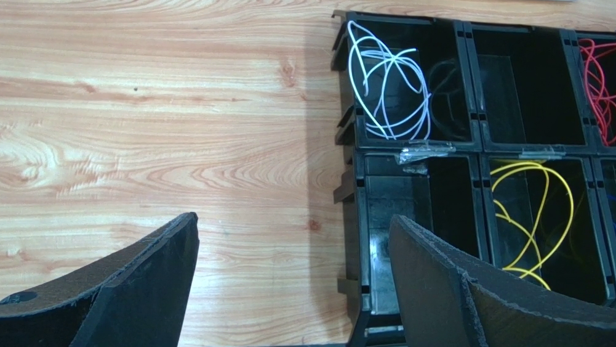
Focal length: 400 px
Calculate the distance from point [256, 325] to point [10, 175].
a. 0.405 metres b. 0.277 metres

b.

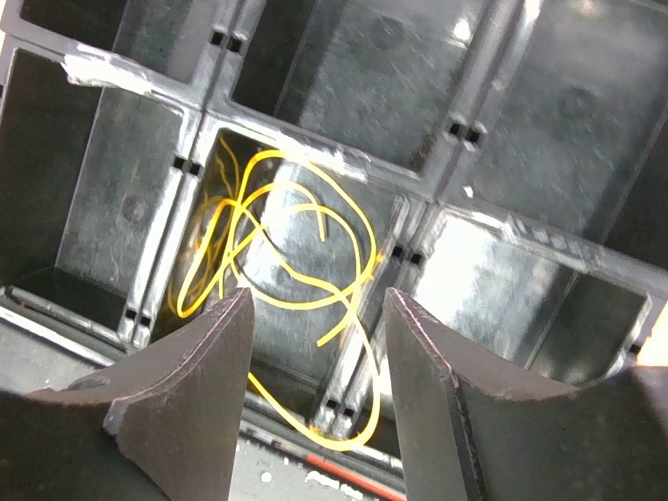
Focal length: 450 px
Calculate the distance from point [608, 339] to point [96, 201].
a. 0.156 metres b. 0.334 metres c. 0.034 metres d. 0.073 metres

b.

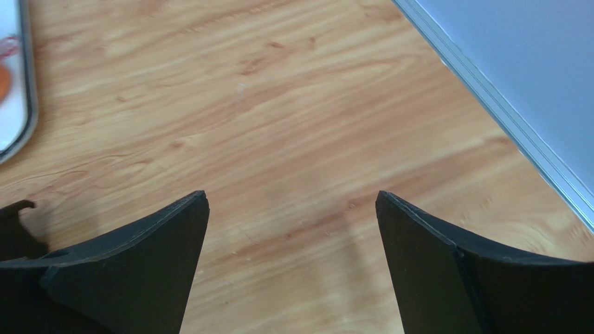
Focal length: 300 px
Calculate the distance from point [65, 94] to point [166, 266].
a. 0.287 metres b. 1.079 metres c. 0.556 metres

a.

